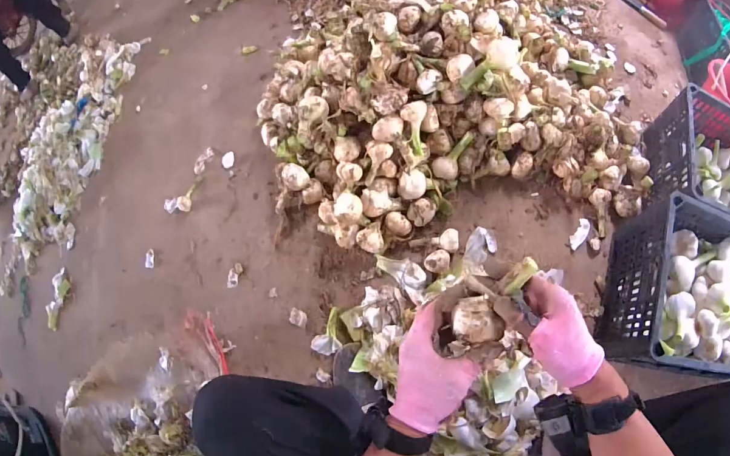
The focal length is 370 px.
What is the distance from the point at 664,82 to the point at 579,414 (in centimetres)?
105.5

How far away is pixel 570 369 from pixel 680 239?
1.561 feet

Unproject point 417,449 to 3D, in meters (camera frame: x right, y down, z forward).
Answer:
(0.040, 0.218, 0.319)

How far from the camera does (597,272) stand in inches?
26.63

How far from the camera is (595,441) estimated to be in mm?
273

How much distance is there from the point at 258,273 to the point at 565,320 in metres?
0.640

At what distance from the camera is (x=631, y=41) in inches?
33.20

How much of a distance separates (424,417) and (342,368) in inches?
14.82

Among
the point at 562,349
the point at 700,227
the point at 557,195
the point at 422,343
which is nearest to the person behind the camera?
the point at 562,349

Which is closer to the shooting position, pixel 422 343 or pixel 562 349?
pixel 562 349

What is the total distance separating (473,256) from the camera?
720 millimetres

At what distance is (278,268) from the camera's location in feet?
2.578

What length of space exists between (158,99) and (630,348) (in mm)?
1363

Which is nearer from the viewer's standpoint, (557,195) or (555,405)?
(555,405)

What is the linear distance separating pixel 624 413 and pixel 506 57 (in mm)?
610

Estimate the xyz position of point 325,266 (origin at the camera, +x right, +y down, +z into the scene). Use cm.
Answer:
(-8.3, 7.9, 76.6)

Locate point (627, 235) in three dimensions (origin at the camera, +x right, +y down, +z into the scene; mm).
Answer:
(537, 26, 635)

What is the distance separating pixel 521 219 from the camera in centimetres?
74.1

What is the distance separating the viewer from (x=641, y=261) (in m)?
0.561

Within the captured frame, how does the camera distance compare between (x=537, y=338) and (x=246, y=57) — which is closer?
(x=537, y=338)

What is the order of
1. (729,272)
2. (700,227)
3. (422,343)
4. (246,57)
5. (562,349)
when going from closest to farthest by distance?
1. (562,349)
2. (422,343)
3. (729,272)
4. (700,227)
5. (246,57)

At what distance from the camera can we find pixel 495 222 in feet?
2.436

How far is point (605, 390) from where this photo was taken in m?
0.274
